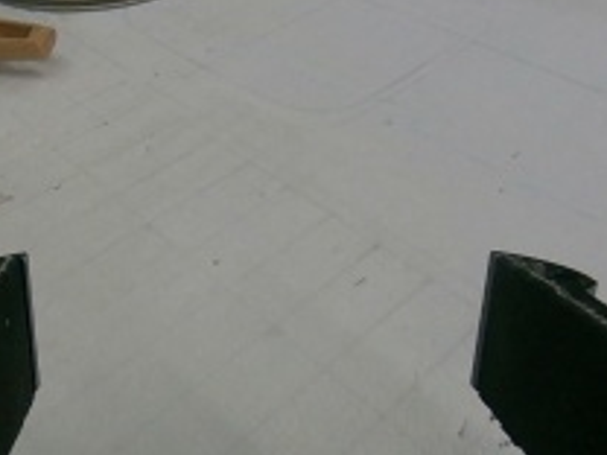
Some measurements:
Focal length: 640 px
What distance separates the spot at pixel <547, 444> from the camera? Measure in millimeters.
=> 90 millimeters
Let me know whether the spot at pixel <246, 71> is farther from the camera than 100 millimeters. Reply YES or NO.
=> YES
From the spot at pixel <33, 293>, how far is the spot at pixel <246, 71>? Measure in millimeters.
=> 143 millimeters
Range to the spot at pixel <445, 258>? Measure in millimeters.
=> 209 millimeters
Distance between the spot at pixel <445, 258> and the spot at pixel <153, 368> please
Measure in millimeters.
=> 97 millimeters
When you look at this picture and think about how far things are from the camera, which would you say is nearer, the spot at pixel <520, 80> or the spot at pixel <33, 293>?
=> The spot at pixel <33, 293>
